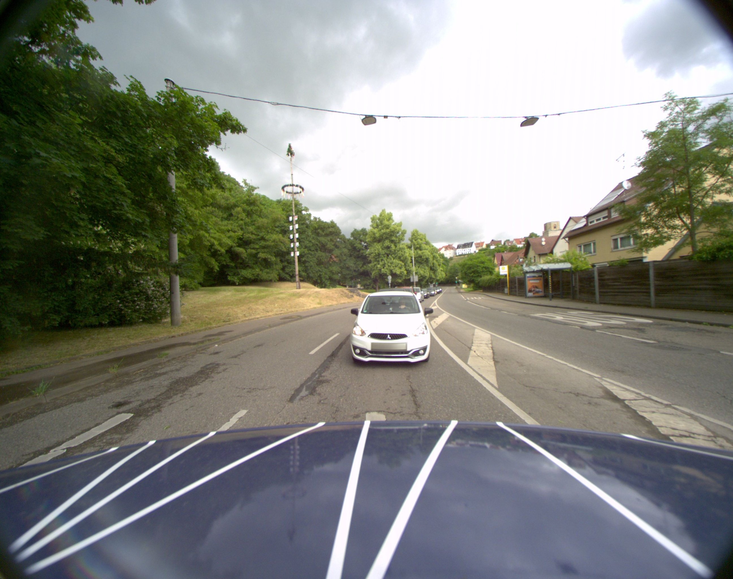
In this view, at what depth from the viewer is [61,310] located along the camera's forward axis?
21.2 ft

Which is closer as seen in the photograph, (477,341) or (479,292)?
(477,341)

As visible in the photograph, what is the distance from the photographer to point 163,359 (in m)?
6.05

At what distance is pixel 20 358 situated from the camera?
6385mm

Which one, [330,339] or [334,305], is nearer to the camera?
[330,339]

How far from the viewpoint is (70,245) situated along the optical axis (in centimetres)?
494

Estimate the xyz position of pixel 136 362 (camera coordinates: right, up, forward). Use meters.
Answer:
(-5.67, -1.70, 6.31)

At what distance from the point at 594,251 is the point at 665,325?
23.8 meters

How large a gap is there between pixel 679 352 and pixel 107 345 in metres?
15.2

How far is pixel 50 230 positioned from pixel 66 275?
3.07 meters

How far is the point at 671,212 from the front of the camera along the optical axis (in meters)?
11.1

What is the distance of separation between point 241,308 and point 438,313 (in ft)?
40.2

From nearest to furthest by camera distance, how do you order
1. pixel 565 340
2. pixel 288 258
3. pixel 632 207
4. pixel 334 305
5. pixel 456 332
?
pixel 565 340, pixel 456 332, pixel 632 207, pixel 334 305, pixel 288 258

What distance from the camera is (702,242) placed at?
9.79 metres

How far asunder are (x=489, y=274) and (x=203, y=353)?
161ft

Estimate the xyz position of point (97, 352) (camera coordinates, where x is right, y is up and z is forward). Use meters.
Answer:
(-7.40, -1.65, 7.03)

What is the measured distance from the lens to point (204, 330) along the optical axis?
1038 centimetres

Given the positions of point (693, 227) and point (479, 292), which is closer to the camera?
point (693, 227)

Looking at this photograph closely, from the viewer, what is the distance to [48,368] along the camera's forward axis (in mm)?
5658

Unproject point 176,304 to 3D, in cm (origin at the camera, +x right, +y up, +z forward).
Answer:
(-751, -48, 1012)

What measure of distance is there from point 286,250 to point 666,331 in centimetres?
4402

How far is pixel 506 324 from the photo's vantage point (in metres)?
10.9

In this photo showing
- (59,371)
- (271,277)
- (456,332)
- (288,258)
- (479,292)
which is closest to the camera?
(59,371)
